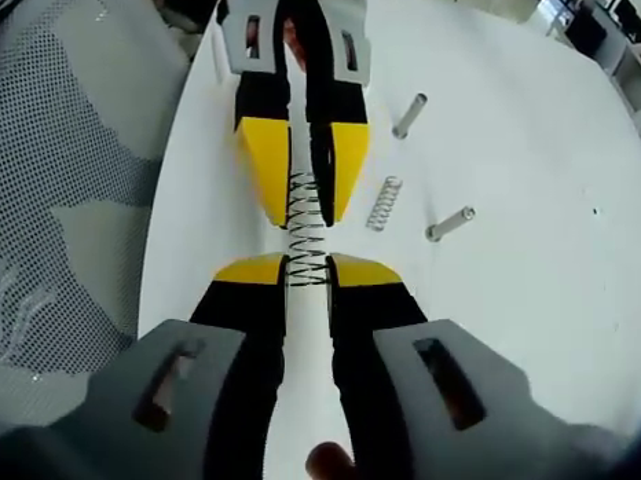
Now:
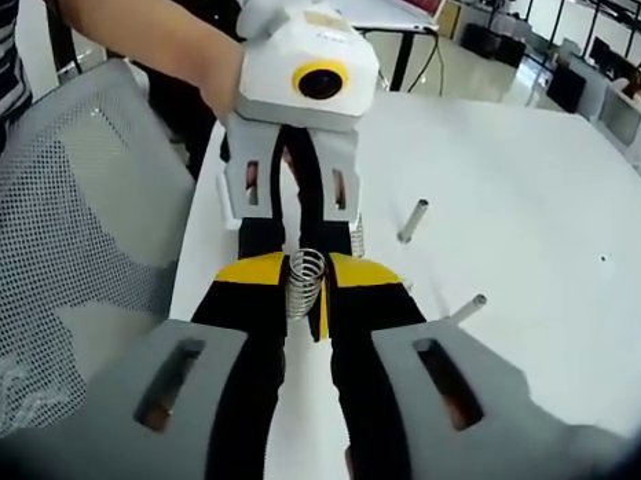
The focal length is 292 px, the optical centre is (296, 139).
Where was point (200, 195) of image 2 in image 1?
[195, 78]
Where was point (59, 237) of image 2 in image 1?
[53, 128]
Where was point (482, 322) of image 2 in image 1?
[466, 234]
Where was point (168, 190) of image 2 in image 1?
[161, 75]
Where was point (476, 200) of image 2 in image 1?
[479, 110]
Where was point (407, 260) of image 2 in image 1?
[401, 158]
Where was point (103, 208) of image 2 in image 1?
[97, 94]
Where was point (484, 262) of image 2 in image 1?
[479, 175]
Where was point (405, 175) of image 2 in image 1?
[409, 71]
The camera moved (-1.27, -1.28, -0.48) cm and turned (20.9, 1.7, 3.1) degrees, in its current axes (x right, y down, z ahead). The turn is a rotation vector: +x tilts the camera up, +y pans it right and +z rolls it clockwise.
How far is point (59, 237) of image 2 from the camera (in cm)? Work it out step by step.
Same point in image 1: (53, 128)
Lens distortion: too large to triangulate
Depth ≈ 15.6 cm
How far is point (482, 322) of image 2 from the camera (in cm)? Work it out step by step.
Same point in image 1: (466, 234)
Lens distortion: too large to triangulate
Depth ≈ 21.1 cm
